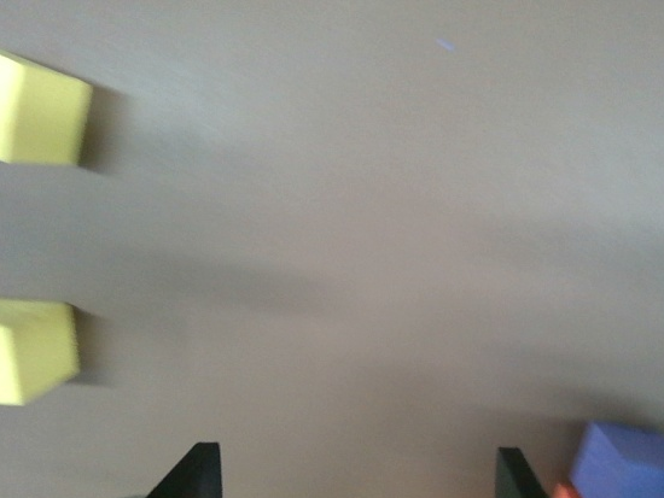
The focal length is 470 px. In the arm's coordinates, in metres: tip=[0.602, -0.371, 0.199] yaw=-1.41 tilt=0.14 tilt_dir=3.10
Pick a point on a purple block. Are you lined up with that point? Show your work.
Purple block: pixel (630, 475)
Going straight down, the gripper lands at: (382, 316)
Error right in the image: about 0.173 m
Error up in the image: about -0.102 m
Image right, in the arm's axes = (cos(yaw), sin(yaw)) = (cos(-1.41), sin(-1.41)) = (0.160, -0.987)
Image up, in the arm's axes = (-sin(yaw), cos(yaw)) = (0.987, 0.160)
Move = error right * image right + error up * image up = 0.173 * (0.160, -0.987) + (-0.102) * (0.987, 0.160) = (-0.073, -0.187) m
Goal = tip + move = (0.602, -0.371) + (-0.073, -0.187) = (0.529, -0.558) m
Length of the move = sqrt((-0.073)^2 + (-0.187)^2) = 0.201 m
Lined up (within 0.02 m)? 0.201 >= 0.02, so no
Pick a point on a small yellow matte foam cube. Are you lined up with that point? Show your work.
Small yellow matte foam cube: pixel (38, 334)
Going straight down, the gripper lands at: (382, 316)
Error right in the image: about -0.248 m
Error up in the image: about 0.000 m
Image right, in the arm's axes = (cos(yaw), sin(yaw)) = (cos(-1.41), sin(-1.41)) = (0.160, -0.987)
Image up, in the arm's axes = (-sin(yaw), cos(yaw)) = (0.987, 0.160)
Move = error right * image right + error up * image up = -0.248 * (0.160, -0.987) + 0.000 * (0.987, 0.160) = (-0.040, 0.245) m
Goal = tip + move = (0.602, -0.371) + (-0.040, 0.245) = (0.562, -0.126) m
Length of the move = sqrt((-0.040)^2 + 0.245^2) = 0.248 m
Lined up (within 0.02 m)? 0.248 >= 0.02, so no
